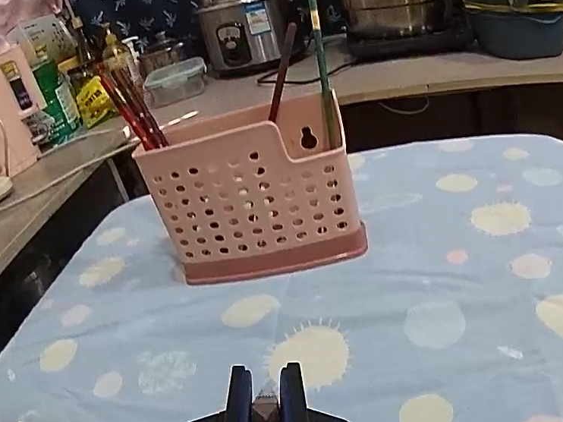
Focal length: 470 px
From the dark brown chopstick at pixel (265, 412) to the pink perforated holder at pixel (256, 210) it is 31.3 cm.
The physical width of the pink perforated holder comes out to 18.0 cm.
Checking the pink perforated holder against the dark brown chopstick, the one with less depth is the dark brown chopstick.
